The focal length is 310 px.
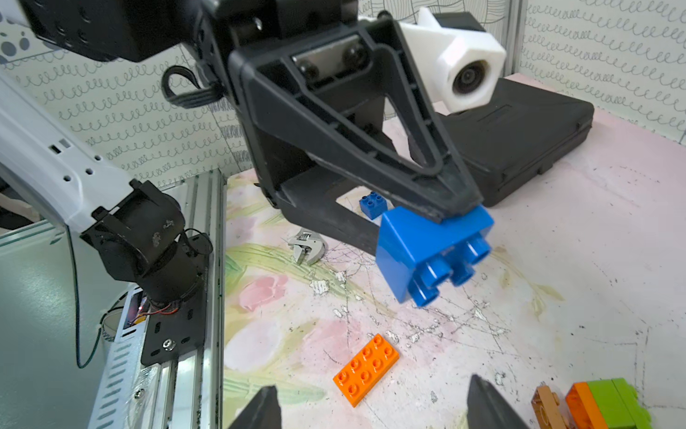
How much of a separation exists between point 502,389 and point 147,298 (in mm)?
443

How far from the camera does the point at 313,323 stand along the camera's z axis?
1.222 feet

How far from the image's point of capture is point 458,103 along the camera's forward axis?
0.178 metres

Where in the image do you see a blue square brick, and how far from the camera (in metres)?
(433, 253), 0.096 metres

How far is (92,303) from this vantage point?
1.570 feet

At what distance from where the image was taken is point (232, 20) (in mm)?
114

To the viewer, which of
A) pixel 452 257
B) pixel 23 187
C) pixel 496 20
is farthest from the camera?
pixel 496 20

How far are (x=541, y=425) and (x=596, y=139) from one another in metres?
0.446

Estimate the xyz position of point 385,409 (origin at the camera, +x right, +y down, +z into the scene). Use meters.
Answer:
(0.041, 0.171, 0.289)

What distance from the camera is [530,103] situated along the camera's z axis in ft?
1.578

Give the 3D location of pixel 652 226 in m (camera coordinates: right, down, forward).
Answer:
(0.379, 0.014, 0.348)

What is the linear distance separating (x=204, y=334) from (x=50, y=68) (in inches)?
18.04

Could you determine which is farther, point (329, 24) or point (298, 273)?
point (298, 273)

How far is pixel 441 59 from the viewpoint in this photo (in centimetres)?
16.4

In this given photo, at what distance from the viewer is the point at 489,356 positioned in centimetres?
29.6

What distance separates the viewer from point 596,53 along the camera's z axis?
53.9cm

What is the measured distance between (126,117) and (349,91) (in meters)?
0.615

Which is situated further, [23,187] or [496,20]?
[496,20]
